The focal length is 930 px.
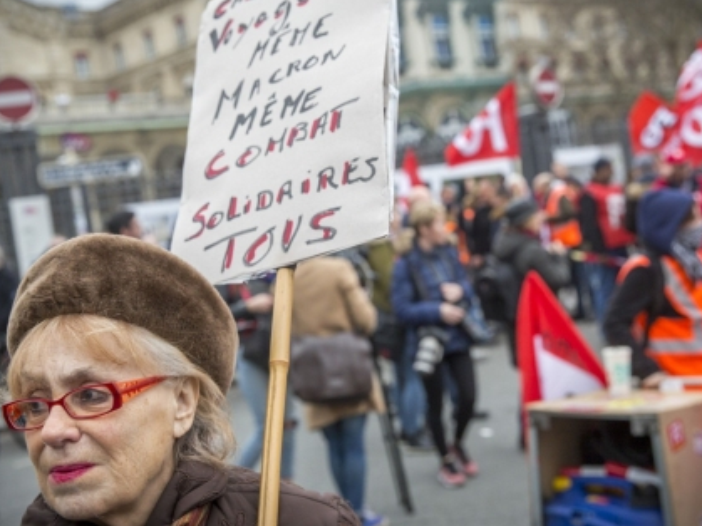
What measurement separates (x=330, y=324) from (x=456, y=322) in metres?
0.99

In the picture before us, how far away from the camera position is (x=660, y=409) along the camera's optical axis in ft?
10.4

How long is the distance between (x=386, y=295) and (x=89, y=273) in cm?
526

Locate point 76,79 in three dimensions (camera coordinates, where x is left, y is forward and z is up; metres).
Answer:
(14.40, 48.64, 9.62)

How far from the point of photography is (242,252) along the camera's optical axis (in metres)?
2.16

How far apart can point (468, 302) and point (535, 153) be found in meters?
10.5

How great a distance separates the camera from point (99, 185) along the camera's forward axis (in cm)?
1394

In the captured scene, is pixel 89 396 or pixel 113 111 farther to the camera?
pixel 113 111

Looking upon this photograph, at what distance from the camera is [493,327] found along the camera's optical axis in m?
11.2

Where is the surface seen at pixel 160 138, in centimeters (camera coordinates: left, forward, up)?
(775, 3769, 507)

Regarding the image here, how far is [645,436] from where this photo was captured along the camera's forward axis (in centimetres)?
360

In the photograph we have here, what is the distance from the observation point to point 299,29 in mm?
2288

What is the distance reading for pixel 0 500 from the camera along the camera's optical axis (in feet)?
21.9

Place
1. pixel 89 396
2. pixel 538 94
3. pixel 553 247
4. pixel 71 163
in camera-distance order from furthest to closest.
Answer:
pixel 538 94 > pixel 553 247 > pixel 71 163 > pixel 89 396

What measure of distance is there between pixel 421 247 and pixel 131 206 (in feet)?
23.0

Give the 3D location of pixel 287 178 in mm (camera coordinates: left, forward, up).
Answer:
(148, 2154, 196)

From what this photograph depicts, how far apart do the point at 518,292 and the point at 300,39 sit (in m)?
4.63

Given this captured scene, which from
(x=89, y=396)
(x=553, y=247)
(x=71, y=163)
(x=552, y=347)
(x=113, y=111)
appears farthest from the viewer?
(x=113, y=111)

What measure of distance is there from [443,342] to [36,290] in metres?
3.99

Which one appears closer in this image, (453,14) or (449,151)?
(449,151)

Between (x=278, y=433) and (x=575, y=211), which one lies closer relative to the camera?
(x=278, y=433)

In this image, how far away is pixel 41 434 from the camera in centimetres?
166

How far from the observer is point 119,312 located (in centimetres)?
172
